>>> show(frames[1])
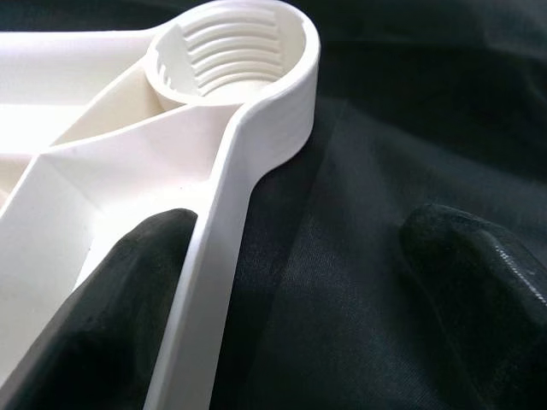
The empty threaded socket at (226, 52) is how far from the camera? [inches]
about 5 inches

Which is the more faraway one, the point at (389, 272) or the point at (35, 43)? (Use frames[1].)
the point at (35, 43)

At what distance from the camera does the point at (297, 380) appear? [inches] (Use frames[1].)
about 3 inches

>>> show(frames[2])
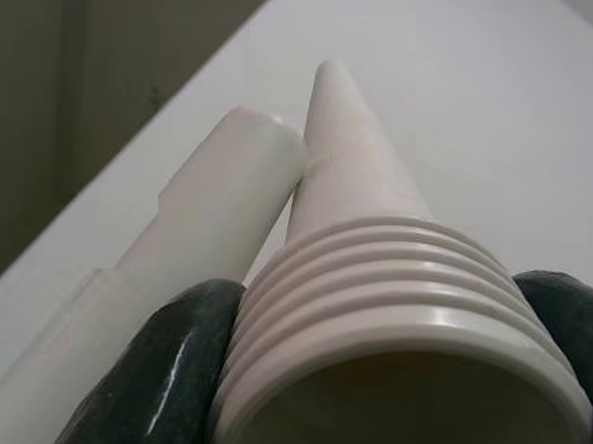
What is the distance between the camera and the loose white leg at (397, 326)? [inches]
about 2 inches

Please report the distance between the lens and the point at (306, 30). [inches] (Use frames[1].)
about 4 inches

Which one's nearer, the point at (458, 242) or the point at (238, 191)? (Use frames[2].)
the point at (458, 242)

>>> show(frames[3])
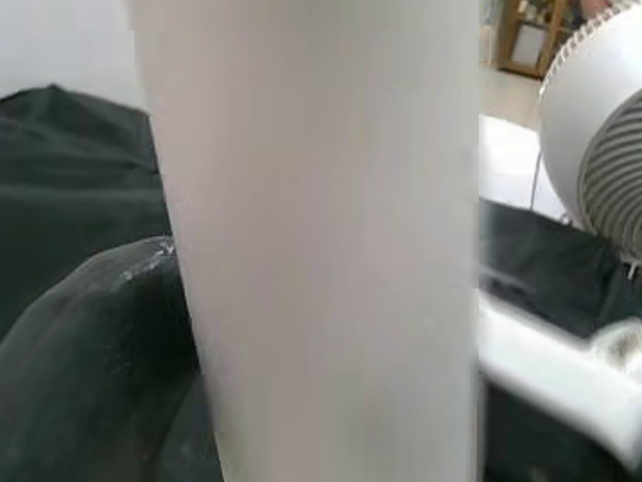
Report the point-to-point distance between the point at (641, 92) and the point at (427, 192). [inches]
about 25 inches

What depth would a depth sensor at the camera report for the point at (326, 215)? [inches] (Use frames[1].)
about 4 inches

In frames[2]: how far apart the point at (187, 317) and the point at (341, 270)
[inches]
about 1 inch

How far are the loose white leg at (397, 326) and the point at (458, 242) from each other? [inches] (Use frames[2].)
about 1 inch

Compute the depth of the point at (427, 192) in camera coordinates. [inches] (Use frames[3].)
about 3 inches

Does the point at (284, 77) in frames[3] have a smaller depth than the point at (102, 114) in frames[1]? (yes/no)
yes

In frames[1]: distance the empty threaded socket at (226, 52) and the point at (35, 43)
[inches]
about 3 inches

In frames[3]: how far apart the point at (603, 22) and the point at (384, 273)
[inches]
about 29 inches

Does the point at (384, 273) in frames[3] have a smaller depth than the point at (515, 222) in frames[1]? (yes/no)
yes

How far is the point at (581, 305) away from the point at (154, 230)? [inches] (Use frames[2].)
about 3 inches

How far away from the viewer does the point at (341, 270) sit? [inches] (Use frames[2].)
about 3 inches

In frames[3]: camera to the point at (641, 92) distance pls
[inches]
about 25 inches

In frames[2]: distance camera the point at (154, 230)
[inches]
about 4 inches

